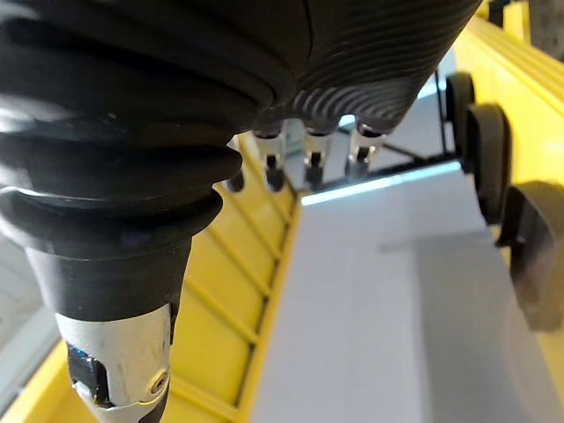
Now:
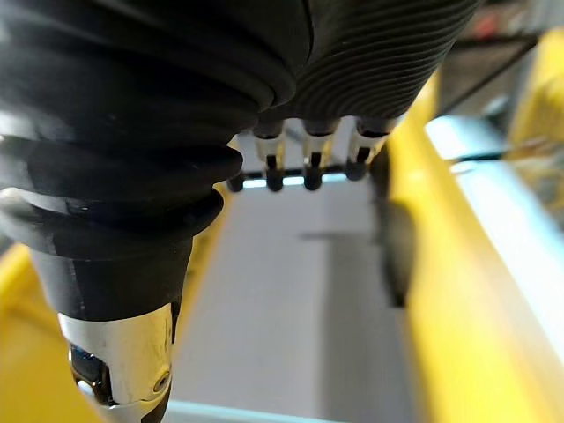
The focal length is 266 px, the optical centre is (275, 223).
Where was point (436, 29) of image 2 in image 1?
on the gripper
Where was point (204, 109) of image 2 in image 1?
on the gripper
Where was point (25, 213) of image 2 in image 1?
on the gripper
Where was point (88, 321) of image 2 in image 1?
on the gripper
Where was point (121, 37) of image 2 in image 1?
on the gripper
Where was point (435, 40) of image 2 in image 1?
on the gripper
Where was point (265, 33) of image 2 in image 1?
on the gripper
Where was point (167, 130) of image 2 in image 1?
on the gripper
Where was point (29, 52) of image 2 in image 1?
on the gripper
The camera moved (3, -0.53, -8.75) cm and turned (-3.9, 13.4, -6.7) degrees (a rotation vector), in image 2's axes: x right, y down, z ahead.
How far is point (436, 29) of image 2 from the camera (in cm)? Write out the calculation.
Match in image 1: it moves with the camera, so can't triangulate
Depth ≈ 7.0 cm
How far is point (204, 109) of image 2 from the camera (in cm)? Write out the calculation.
Match in image 1: it moves with the camera, so can't triangulate
Depth ≈ 5.5 cm
